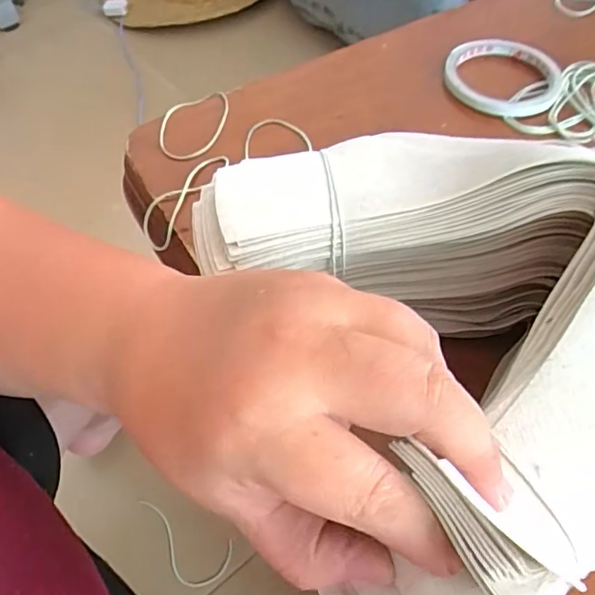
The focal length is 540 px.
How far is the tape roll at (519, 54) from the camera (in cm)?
44.7
